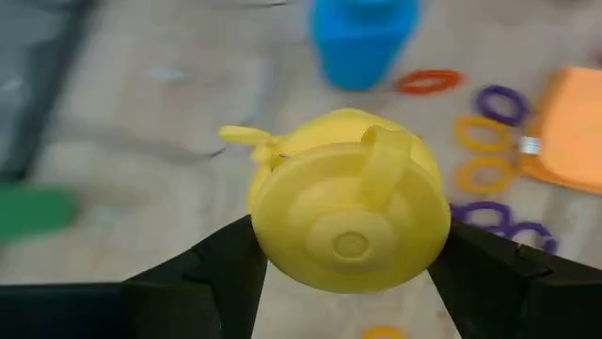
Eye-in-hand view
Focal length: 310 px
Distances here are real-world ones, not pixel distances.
(1) Distance from the point at (143, 220) to the point at (247, 302)? A rough figure will do. Use a full sentence.
Solution: The point at (247, 302) and the point at (143, 220) are 31 centimeters apart.
(2) Distance from the point at (119, 137) to the point at (202, 281)? A rough figure will do. Use a full sentence.
Solution: The point at (202, 281) and the point at (119, 137) are 36 centimeters apart.
(3) Distance from the point at (443, 287) to the point at (496, 109)? A rough figure will do. Use a full sentence.
Solution: The point at (496, 109) and the point at (443, 287) are 32 centimeters apart.
(4) How far is the point at (440, 122) from where the picture was taken? A rough figure will do. Use a full sentence.
Solution: The photo places the point at (440, 122) at a depth of 34 centimeters.
(5) Who's closer to the camera, the point at (119, 137) or the point at (443, 287)? Use a full sentence.
Solution: Comparing the point at (119, 137) with the point at (443, 287), the nearer to the camera is the point at (443, 287).
